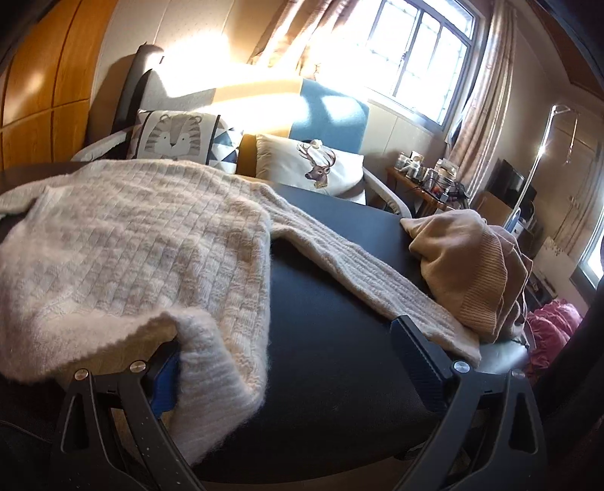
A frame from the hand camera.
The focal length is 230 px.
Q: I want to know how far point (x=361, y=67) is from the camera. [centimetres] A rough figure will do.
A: 108 cm
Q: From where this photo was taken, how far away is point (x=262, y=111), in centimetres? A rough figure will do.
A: 89 cm
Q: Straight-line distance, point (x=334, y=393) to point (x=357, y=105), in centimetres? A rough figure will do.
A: 121 cm
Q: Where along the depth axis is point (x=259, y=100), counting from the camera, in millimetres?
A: 865 mm
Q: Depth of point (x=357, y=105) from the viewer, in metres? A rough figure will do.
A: 0.98 m
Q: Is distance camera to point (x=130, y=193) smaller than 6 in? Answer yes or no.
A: no
